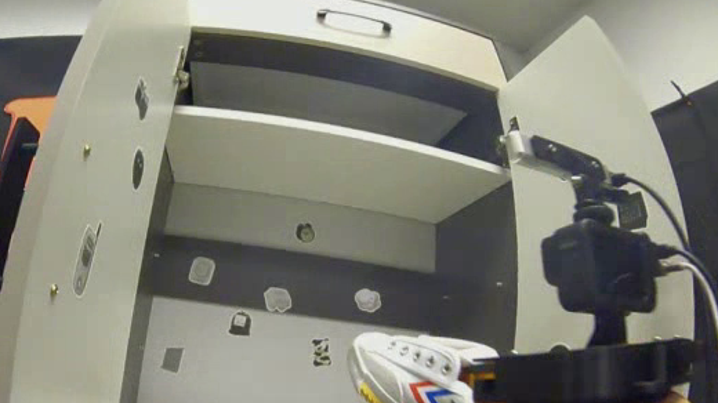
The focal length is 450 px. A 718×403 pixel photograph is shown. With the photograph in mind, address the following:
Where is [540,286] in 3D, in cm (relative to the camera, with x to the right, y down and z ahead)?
(23.9, 10.1, 53.0)

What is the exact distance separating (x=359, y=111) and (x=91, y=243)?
0.627 m

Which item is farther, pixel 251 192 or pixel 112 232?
pixel 251 192

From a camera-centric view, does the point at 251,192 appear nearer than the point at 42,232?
No

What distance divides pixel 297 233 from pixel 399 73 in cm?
36.6

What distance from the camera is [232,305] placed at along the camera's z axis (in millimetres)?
702

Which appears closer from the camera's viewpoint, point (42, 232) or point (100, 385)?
point (42, 232)

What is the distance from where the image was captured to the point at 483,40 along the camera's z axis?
0.708 m

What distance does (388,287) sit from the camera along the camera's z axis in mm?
807

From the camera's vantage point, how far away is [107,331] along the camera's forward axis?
0.308 metres

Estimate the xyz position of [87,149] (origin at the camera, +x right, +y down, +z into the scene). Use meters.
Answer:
(-0.163, -0.046, 0.240)

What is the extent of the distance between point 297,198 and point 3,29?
3.553ft

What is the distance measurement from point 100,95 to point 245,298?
0.537m

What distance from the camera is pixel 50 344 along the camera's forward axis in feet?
0.623

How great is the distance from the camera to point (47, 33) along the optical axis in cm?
97.7

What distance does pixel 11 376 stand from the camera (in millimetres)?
142

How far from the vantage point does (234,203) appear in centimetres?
76.3
